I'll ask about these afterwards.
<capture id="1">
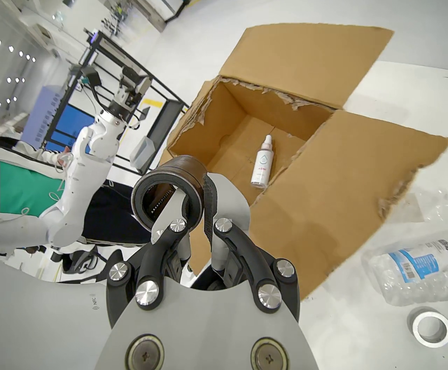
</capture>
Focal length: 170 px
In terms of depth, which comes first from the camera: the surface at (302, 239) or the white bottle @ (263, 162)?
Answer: The surface at (302, 239)
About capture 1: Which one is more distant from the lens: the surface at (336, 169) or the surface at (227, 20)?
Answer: The surface at (227, 20)
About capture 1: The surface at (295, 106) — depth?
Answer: 0.27 m
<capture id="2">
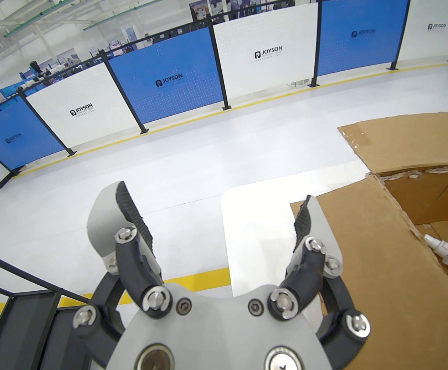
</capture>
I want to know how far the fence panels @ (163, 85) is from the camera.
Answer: 2.46 m
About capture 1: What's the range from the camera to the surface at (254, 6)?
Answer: 1.95 m
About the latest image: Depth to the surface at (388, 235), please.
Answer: 0.18 m
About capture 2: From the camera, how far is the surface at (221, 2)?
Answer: 3.56 m
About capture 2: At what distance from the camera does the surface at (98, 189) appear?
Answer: 1.90 m
